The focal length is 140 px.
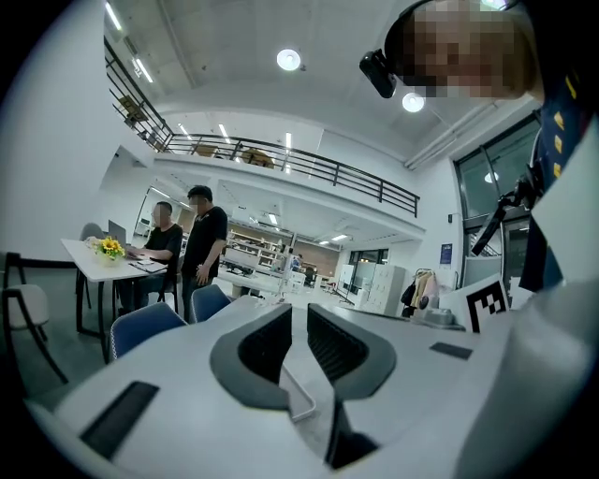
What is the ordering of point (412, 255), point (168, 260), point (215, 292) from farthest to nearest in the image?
point (412, 255) → point (168, 260) → point (215, 292)

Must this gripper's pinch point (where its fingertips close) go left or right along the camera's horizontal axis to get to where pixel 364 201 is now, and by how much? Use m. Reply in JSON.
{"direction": "right", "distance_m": 1.473}

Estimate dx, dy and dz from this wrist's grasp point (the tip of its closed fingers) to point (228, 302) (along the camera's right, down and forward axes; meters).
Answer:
(-0.512, 0.427, 0.803)

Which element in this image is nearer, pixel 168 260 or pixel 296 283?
pixel 168 260

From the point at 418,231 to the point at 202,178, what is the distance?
5742 millimetres

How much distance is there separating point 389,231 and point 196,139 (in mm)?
6211

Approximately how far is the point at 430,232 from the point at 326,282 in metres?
4.469

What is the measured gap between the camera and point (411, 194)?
340.2cm

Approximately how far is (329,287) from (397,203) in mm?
4412

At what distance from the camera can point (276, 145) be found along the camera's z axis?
3.167 m

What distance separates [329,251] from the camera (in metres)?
6.311

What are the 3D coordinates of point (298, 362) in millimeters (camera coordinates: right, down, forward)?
(-1, 511, 461)

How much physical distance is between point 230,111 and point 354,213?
15.397 feet

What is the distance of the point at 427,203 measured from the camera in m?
3.100

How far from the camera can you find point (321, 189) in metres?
2.855

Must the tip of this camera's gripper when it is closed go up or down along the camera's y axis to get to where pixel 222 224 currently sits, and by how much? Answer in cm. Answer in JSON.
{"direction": "up", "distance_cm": 16.8}

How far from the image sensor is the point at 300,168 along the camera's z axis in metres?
3.238

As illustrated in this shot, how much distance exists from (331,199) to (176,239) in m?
2.749

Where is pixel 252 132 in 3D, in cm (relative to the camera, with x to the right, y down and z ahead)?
(-169.7, -385.4, 438.9)

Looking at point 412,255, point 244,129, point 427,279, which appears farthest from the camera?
point 244,129

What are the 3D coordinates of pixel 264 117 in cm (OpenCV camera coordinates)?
(-108.6, -383.2, 367.8)

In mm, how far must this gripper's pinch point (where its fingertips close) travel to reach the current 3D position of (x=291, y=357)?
589

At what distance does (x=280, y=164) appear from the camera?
3287 millimetres

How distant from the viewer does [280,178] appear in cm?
280.3

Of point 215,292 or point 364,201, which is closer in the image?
point 215,292

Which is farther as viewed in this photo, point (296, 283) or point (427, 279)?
point (296, 283)

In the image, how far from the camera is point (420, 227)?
10.104 ft
